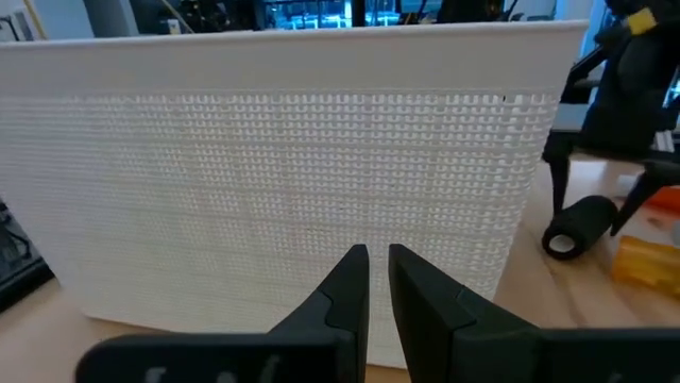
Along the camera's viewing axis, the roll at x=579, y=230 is 33.1 cm out.
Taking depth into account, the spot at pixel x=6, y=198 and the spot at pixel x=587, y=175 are 68.0 cm apart.
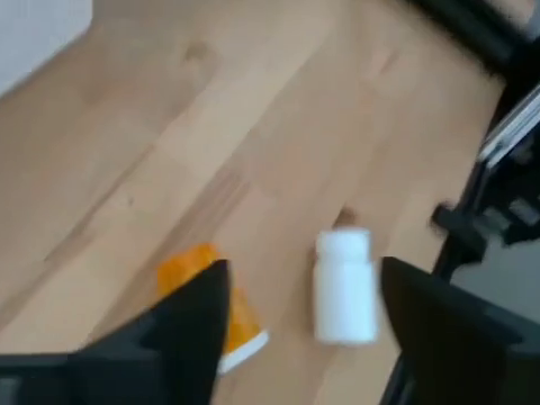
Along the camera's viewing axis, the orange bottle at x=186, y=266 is 21.0 cm out.
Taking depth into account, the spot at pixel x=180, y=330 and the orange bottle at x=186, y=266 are 14.8 cm apart.
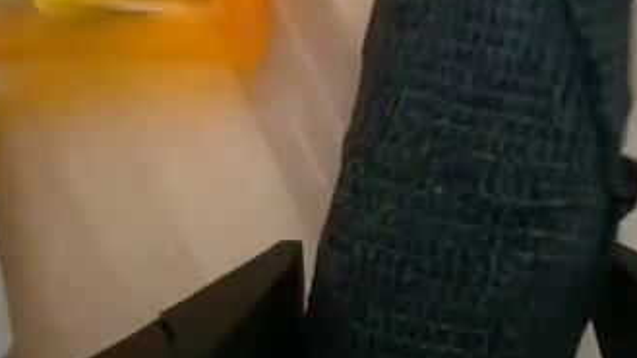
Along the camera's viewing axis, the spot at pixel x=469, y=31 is 7.9 cm out.
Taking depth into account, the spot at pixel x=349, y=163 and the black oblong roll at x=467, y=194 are 1.7 cm apart.
